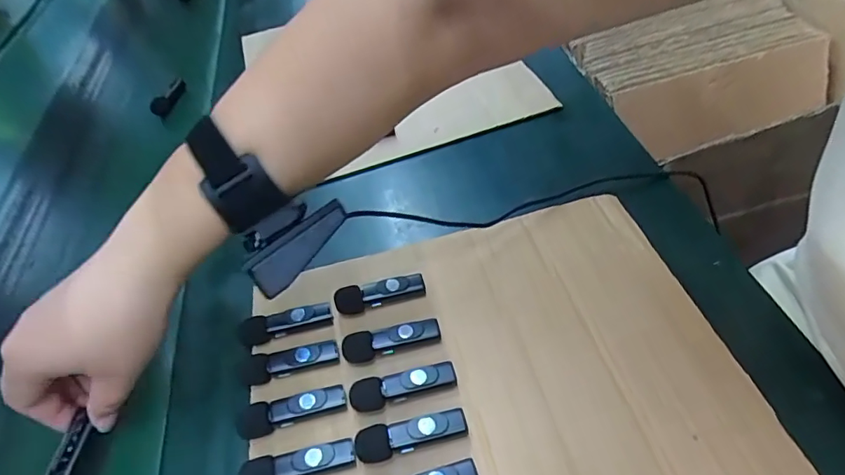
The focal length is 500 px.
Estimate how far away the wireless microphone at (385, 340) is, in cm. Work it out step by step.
Edges: (341, 351), (439, 327)
Physical span across the line of sight ≈ 6.7 cm
Span in the image = sqrt((439 - 341)^2 + (351 - 327)^2) = 101 px
Depth = focal length * physical span / span in the image = 500 * 6.7 / 101 = 33.2 cm
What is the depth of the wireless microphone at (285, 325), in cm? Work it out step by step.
Edges: (238, 335), (331, 310)
Physical span across the line of sight ≈ 6.7 cm
Span in the image = sqrt((331 - 238)^2 + (335 - 310)^2) = 96 px
Depth = focal length * physical span / span in the image = 500 * 6.7 / 96 = 34.9 cm
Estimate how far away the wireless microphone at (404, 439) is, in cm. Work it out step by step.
Edges: (354, 449), (465, 421)
Physical span across the line of sight ≈ 6.6 cm
Span in the image = sqrt((465 - 354)^2 + (449 - 421)^2) = 114 px
Depth = focal length * physical span / span in the image = 500 * 6.6 / 114 = 28.9 cm
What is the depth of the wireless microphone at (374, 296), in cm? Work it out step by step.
Edges: (334, 303), (425, 285)
Physical span across the line of sight ≈ 6.6 cm
Span in the image = sqrt((425 - 334)^2 + (303 - 285)^2) = 93 px
Depth = focal length * physical span / span in the image = 500 * 6.6 / 93 = 35.5 cm
